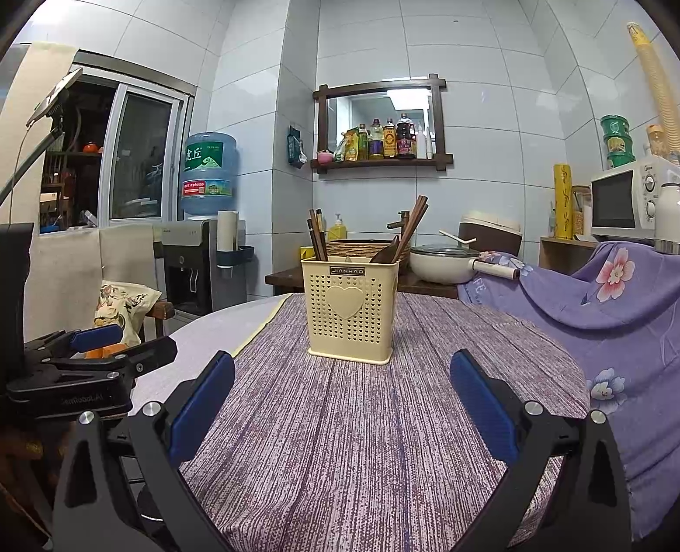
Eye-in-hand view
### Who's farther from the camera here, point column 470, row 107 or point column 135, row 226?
Point column 470, row 107

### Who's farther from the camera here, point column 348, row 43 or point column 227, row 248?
Point column 348, row 43

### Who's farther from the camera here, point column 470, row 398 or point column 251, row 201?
Point column 251, row 201

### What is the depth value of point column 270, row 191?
Approx. 1157 mm

